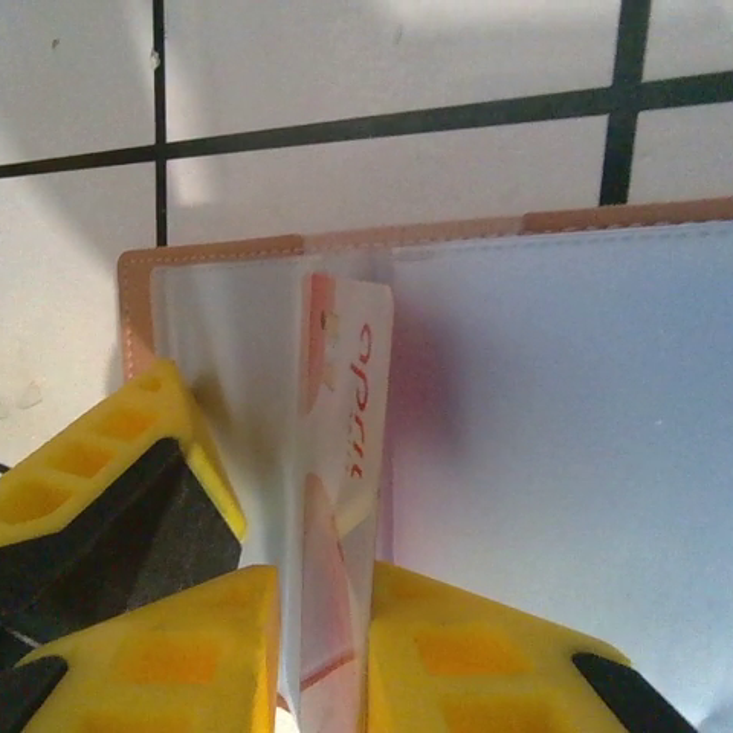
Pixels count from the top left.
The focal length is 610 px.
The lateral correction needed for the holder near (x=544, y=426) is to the right.
